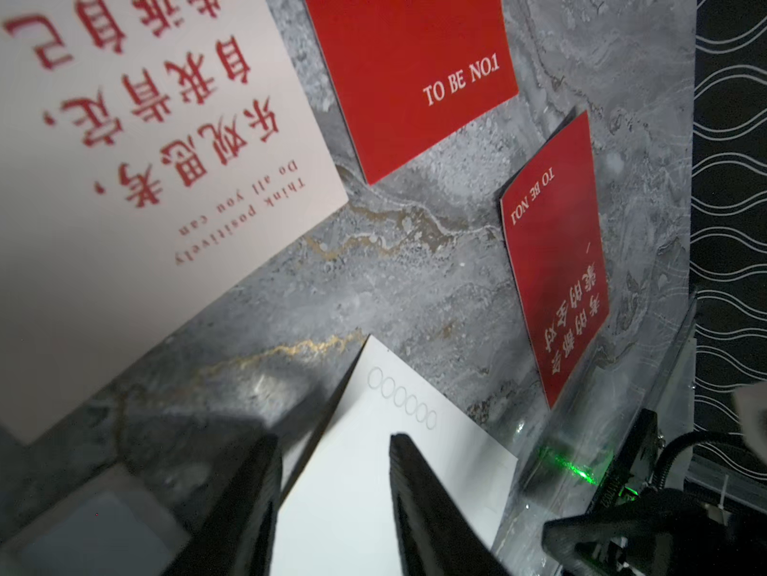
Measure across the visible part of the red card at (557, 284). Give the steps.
Real size: about 14.2 cm
Edge pixels: (542, 147), (568, 376)
Size in pixels = sqrt((568 - 542)^2 + (376 - 147)^2) = 230 px
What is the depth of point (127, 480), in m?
0.08
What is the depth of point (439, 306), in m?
0.13
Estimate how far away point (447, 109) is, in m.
0.12
